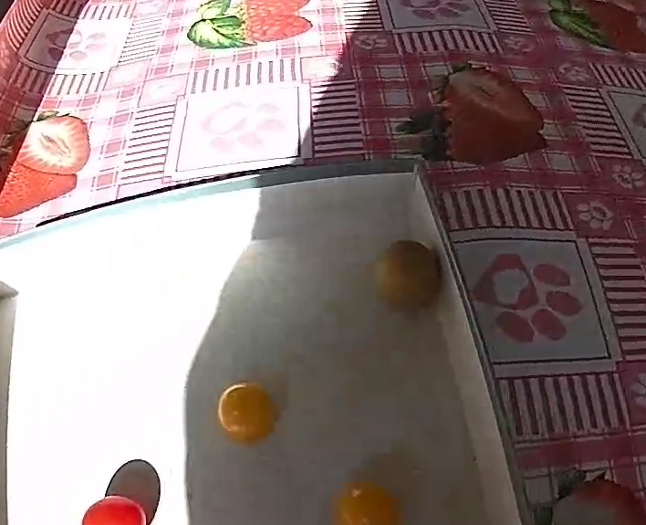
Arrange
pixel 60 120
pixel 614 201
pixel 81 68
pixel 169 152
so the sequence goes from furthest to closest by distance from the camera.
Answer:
pixel 81 68, pixel 60 120, pixel 169 152, pixel 614 201

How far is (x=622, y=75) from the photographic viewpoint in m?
0.331

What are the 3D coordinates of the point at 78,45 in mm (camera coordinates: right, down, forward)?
(-177, -171, 370)

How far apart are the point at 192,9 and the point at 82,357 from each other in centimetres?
28.7

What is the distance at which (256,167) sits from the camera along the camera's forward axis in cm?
28.6

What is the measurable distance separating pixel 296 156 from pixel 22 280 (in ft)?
0.486

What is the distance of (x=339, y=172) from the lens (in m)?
0.237

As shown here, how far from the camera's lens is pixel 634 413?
202 mm

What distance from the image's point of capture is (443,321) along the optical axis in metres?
0.221

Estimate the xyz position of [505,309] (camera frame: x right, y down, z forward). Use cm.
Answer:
(7.7, 1.8, 23.0)

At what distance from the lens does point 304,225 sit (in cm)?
25.3

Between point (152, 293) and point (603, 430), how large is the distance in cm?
19.9

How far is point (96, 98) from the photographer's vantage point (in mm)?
338

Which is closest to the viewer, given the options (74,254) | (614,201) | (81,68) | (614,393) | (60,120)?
(614,393)

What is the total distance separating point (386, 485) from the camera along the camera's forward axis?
189mm

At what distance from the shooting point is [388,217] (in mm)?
253

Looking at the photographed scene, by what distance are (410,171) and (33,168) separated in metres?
0.214

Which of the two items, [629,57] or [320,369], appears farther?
[629,57]

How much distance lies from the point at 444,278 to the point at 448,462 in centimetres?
7.1

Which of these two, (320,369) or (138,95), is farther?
(138,95)

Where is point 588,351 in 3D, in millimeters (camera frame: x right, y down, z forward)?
(112, 33, 219)

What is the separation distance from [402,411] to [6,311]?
192 millimetres
